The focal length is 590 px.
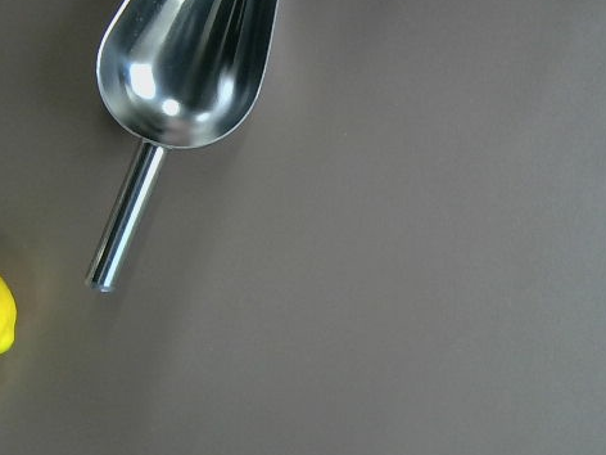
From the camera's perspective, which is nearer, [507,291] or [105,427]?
[507,291]

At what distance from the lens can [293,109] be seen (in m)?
0.40

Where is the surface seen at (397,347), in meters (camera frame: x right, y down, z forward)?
(0.067, 0.086, 0.424)

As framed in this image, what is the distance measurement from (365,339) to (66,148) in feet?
0.80

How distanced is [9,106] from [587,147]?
390 mm

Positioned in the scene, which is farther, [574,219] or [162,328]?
[162,328]

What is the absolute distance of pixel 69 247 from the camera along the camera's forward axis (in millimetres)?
421

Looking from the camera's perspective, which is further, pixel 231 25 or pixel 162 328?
pixel 162 328

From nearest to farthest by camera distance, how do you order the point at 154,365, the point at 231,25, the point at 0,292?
the point at 231,25 → the point at 0,292 → the point at 154,365

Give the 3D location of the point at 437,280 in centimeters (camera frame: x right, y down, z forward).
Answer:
(9.4, 3.7, 41.4)

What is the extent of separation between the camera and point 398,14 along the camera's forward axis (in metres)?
0.38

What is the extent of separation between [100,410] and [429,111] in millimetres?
317

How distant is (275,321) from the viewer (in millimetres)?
425

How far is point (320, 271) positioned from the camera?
0.42m

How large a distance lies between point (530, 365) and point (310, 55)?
26.7cm

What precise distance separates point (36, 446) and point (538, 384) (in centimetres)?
36.9

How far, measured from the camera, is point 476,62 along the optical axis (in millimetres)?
385

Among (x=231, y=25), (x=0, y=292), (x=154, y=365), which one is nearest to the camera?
(x=231, y=25)

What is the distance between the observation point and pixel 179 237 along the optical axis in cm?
41.6

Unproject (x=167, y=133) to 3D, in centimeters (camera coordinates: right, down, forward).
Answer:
(-8.2, -5.7, 36.1)

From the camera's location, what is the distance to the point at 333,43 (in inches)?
15.24

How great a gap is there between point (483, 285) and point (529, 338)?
0.05 meters

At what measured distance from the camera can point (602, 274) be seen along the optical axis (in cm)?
40.8
